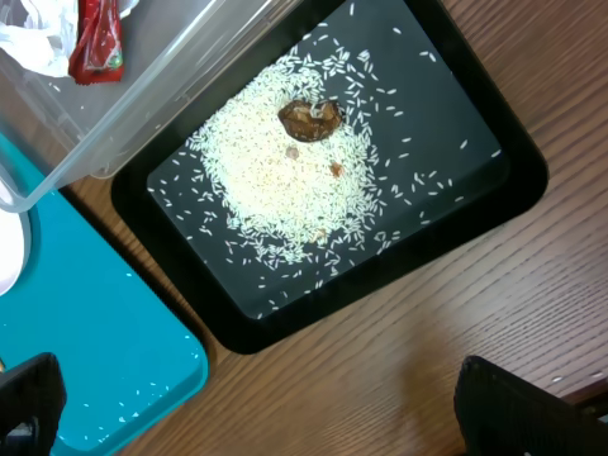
The black tray at pixel (x=489, y=190) lies ahead of the gripper tips, along the gripper axis, by 0.204 metres.
The off-center distance of the black tray at pixel (x=489, y=190) from the gripper centerline is 0.163 metres right.
